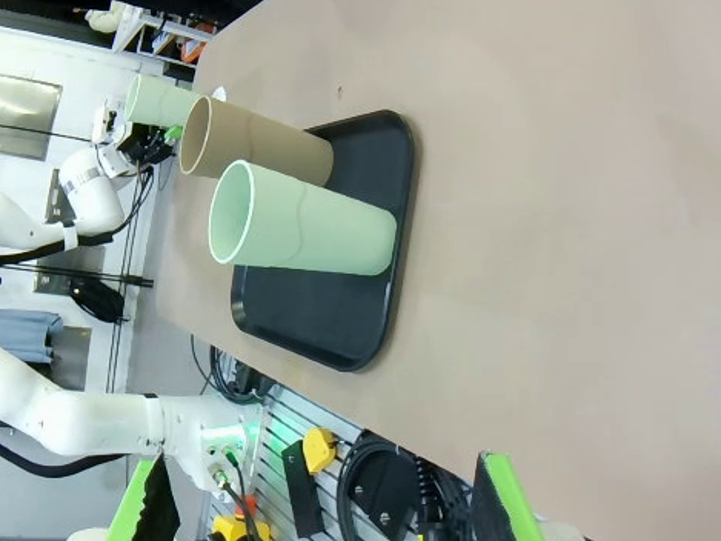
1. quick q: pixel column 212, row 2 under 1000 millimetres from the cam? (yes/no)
No
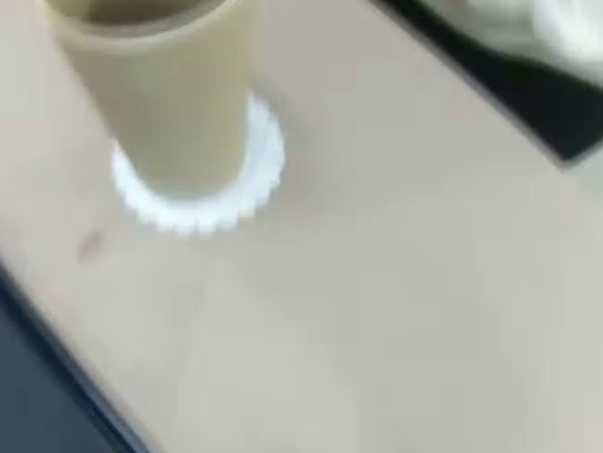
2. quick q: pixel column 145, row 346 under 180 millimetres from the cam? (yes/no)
No
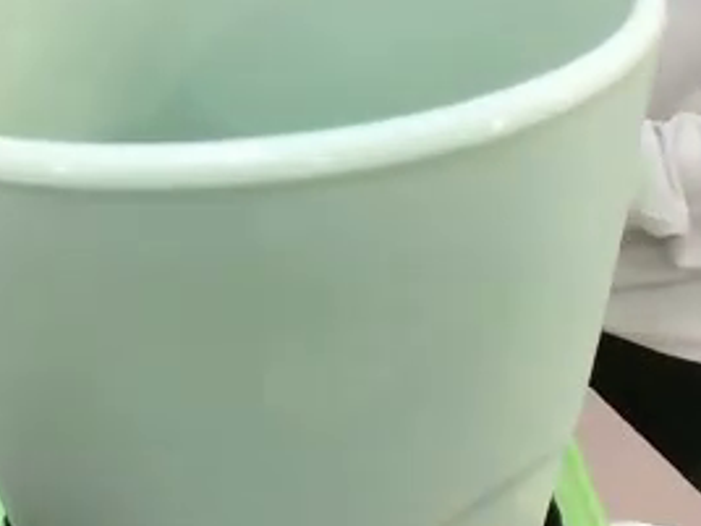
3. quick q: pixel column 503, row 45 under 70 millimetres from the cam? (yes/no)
No
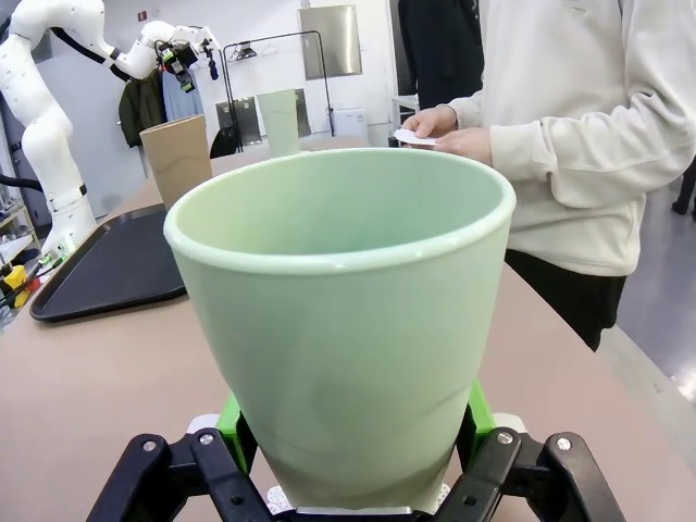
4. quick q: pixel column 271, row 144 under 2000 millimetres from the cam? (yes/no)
Yes
